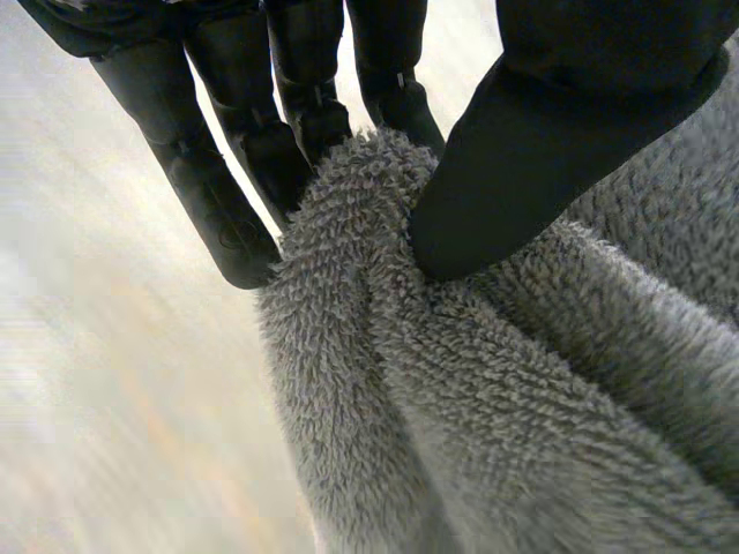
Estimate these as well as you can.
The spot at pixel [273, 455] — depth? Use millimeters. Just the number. 512
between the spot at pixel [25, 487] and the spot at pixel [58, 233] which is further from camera spot at pixel [58, 233]
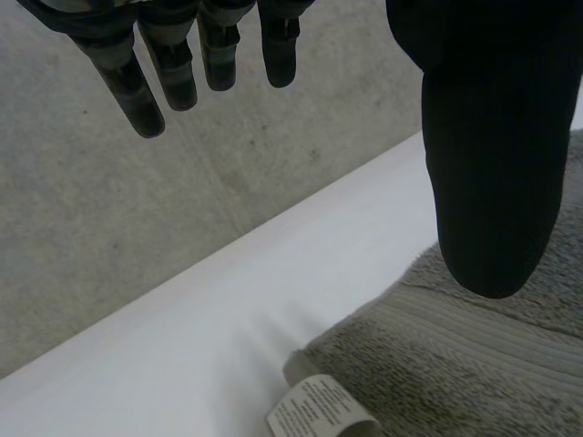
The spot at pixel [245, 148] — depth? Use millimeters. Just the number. 699
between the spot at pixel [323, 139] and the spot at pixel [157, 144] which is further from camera spot at pixel [323, 139]
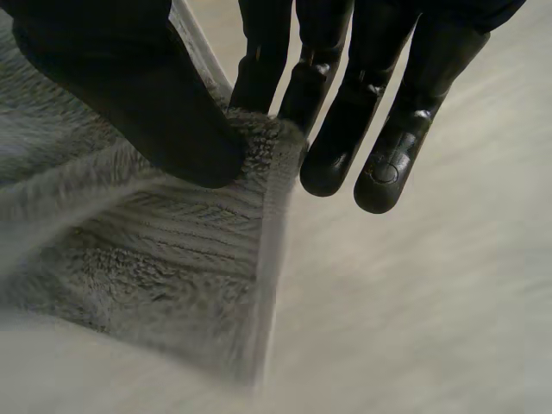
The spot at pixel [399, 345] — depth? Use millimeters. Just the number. 542
